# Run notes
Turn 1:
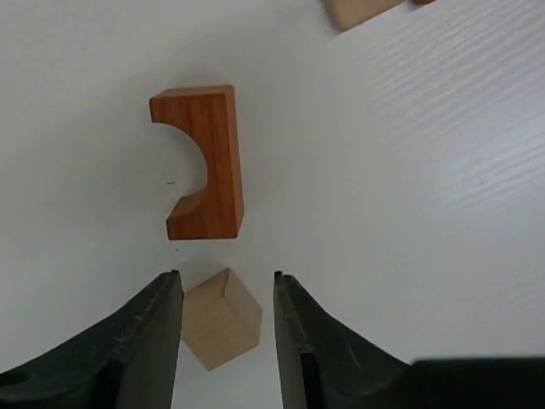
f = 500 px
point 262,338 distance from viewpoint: 25.6 centimetres
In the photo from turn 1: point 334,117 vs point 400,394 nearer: point 400,394
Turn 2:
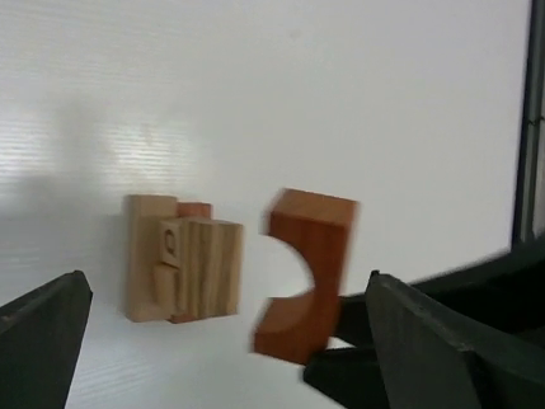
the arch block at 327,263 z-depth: 17.9 centimetres
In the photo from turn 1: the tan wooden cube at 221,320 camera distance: 22.1 centimetres
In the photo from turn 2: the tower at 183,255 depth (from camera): 32.4 centimetres
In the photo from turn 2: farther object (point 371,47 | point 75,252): point 371,47
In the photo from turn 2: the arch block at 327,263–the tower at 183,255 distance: 16.4 centimetres
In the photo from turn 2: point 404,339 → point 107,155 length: 26.9 centimetres
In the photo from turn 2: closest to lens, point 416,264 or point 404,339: point 404,339
